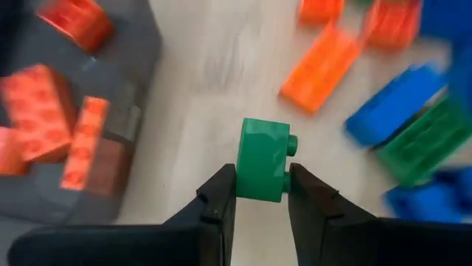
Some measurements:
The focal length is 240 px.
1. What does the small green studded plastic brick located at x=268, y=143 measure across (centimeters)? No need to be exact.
~2 cm.
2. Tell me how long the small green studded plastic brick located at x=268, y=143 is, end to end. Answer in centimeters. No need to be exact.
~3 cm.
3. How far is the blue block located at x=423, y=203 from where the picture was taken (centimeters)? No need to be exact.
~15 cm.
